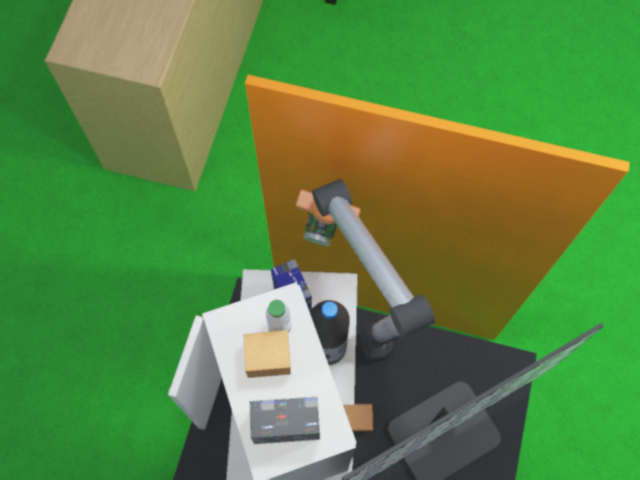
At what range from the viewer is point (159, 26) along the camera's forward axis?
2.343m

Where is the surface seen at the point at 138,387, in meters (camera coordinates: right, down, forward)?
(-0.595, 0.484, 2.654)

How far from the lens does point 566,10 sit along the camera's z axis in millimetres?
3207

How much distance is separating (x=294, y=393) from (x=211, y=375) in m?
0.341

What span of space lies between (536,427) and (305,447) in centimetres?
139.5

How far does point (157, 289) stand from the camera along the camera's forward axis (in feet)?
9.117

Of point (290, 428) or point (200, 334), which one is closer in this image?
point (290, 428)

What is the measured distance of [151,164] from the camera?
9.151 feet

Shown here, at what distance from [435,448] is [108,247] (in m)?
1.491

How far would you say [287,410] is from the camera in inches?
54.41

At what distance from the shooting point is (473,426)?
6.042 ft

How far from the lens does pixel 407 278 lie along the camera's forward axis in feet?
7.848

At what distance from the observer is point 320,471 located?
1615 mm

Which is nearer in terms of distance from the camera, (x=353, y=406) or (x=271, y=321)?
(x=271, y=321)

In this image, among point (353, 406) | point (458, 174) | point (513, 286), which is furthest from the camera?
point (513, 286)

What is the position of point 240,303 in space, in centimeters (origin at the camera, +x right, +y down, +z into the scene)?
(-15.1, 12.0, 153.5)

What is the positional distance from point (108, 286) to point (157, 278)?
169 millimetres
